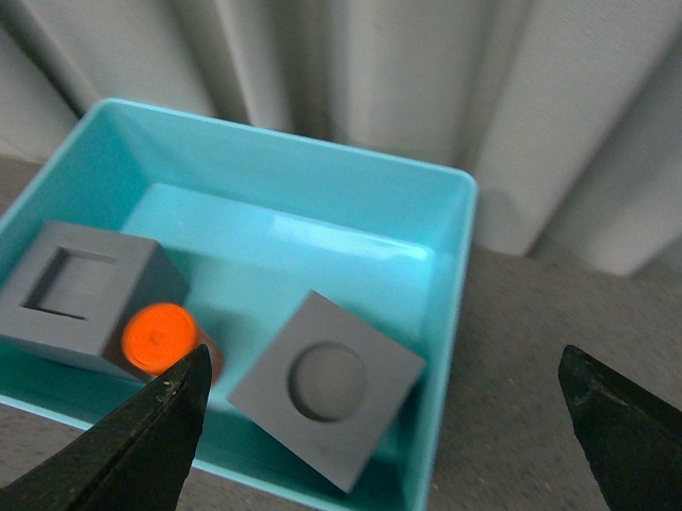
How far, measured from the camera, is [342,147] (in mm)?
328

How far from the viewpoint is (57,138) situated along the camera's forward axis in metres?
0.409

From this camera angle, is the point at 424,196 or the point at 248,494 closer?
the point at 248,494

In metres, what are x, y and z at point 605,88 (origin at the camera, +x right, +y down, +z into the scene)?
(0.149, -0.097, 0.237)

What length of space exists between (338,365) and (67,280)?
210 mm

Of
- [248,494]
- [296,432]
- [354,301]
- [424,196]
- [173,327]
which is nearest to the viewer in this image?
[296,432]

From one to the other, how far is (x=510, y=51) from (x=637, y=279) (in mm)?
253

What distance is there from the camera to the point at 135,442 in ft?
0.223

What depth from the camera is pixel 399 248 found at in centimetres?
40.2

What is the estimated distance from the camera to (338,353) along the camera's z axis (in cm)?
27.9

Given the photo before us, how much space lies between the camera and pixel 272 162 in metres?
0.360

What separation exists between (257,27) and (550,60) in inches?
7.13

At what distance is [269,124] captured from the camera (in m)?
0.341

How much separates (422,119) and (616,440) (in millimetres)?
278

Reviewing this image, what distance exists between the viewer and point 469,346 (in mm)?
358

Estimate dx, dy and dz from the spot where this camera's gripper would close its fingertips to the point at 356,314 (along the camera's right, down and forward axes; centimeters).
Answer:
(0.4, 2.4, 26.9)

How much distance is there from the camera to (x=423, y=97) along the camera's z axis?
0.303 meters

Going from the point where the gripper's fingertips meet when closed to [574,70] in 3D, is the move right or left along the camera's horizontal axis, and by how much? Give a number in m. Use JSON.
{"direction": "right", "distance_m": 0.124}

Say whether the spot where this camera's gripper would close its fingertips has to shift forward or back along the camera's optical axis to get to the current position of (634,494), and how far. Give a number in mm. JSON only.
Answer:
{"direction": "back", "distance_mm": 23}

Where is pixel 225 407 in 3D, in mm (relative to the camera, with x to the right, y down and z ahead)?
(-91, 115, 331)

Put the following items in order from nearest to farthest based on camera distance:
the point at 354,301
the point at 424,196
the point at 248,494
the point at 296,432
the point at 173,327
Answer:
the point at 296,432, the point at 173,327, the point at 248,494, the point at 424,196, the point at 354,301

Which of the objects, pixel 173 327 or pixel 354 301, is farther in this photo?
pixel 354 301

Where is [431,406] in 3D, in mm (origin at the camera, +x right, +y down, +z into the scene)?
(51, 83, 242)

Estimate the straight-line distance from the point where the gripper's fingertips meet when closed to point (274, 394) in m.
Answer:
0.176

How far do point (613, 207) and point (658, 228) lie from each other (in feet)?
0.118

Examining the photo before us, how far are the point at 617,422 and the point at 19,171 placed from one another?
551 mm

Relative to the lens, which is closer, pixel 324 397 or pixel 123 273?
pixel 324 397
